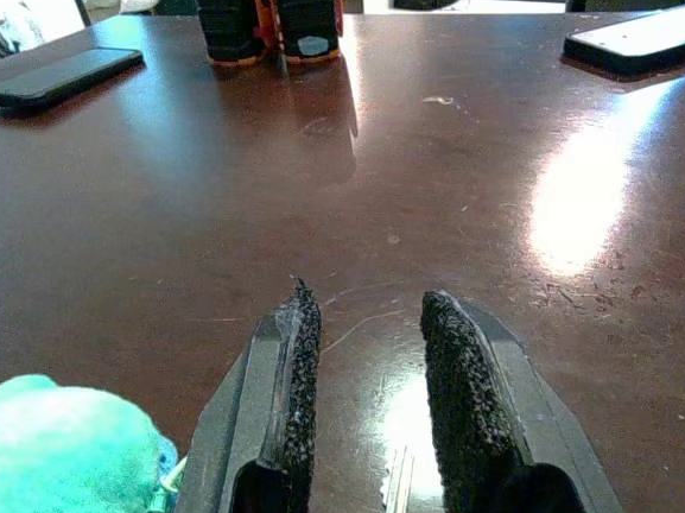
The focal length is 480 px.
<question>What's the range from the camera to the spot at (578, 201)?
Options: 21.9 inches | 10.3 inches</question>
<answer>10.3 inches</answer>
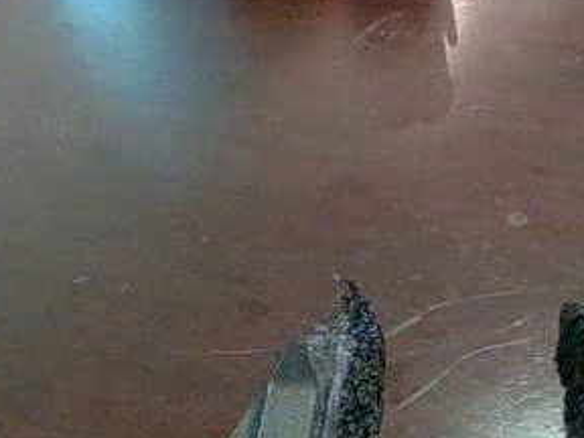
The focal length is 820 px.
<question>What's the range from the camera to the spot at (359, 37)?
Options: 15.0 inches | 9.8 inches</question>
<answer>15.0 inches</answer>
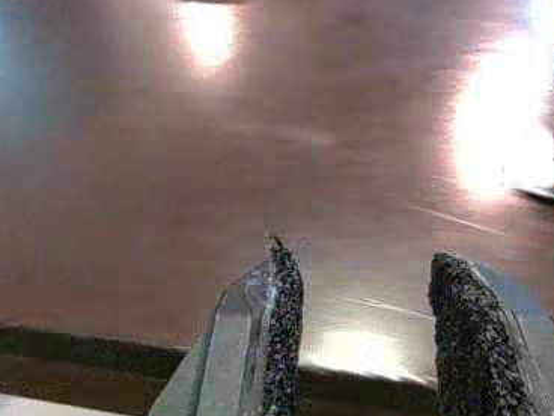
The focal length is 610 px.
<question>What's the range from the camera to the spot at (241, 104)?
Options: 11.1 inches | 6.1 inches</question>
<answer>11.1 inches</answer>
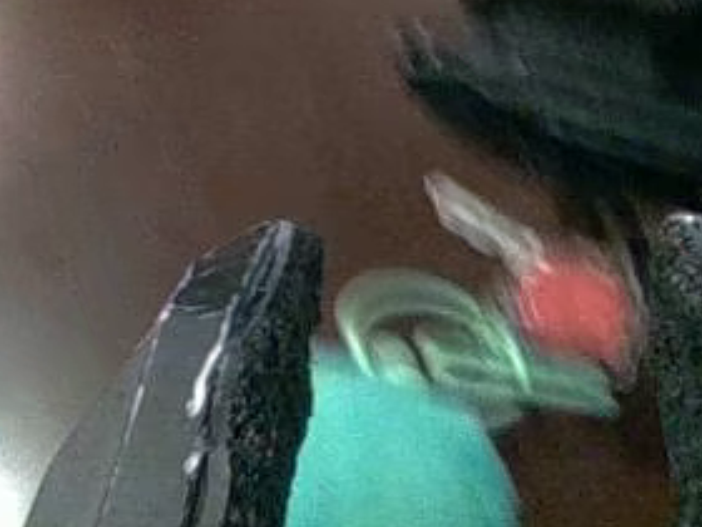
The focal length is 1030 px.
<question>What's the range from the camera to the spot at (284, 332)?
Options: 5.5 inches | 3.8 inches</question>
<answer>3.8 inches</answer>
